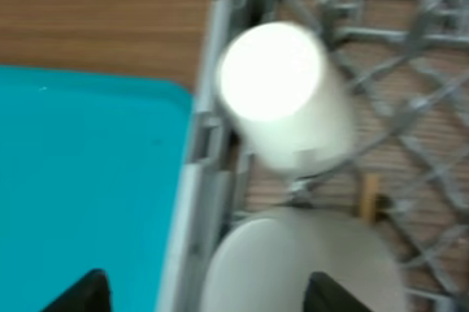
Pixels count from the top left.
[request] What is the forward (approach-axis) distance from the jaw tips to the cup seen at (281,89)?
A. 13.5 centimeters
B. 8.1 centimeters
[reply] A
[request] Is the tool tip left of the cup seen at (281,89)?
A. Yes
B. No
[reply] A
